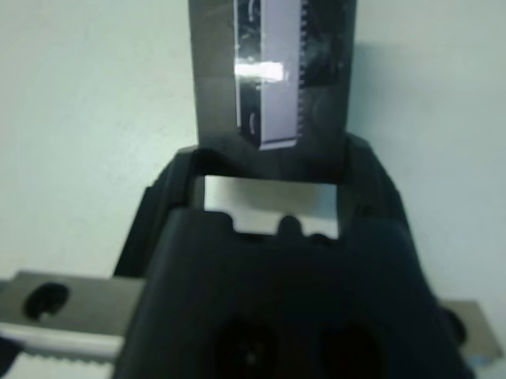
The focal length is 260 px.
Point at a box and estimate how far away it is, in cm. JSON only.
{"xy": [272, 14], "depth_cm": 8.2}
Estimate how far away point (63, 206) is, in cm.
13.4
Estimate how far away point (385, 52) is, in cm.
14.5
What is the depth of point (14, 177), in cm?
14.1
